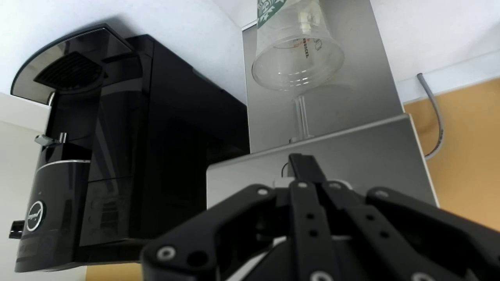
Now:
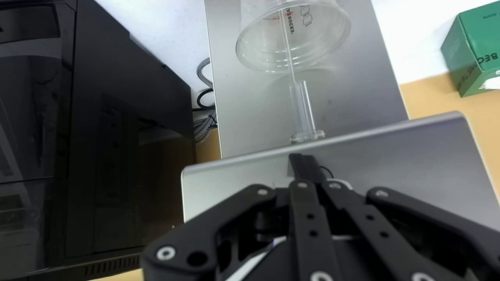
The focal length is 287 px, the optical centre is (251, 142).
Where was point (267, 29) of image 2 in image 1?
[282, 55]
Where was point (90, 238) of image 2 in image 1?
[158, 221]
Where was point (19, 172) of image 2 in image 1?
[114, 171]
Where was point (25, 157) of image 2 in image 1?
[118, 161]
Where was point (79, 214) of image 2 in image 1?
[150, 203]
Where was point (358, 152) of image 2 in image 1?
[326, 149]
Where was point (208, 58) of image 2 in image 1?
hidden
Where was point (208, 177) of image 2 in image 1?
[224, 171]
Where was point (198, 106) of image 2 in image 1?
hidden
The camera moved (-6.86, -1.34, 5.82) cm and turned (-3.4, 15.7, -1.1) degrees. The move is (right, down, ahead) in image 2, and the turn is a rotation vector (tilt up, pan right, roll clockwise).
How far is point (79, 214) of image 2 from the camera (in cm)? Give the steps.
Match in image 1: (150, 203)
Lens distortion: small
With the camera's turn undone = (150, 203) rotated by (3.4, -15.7, 1.1) degrees = (50, 190)
Disparity in x = 50 - 79 = -29 px
Pixels from centre = 50 - 251 = -201 px
Depth = (focal length · move right - pixels from centre · move ahead) / disparity = (287 · (-6.86) - (-201) · 5.82) / (-29) = (-1968.82 - (-1169.82)) / (-29) = -799 / (-29) = 27.6 cm
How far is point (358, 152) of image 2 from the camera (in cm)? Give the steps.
Match in image 1: (326, 149)
Lens distortion: small
With the camera's turn undone = (326, 149) rotated by (3.4, -15.7, 1.1) degrees = (246, 133)
Disparity in x = 246 - 358 = -112 px
Pixels from centre = 246 - 251 = -5 px
Depth = (focal length · move right - pixels from centre · move ahead) / disparity = (287 · (-6.86) - (-5) · 5.82) / (-112) = (-1968.82 - (-29.1)) / (-112) = -1939.72 / (-112) = 17.3 cm
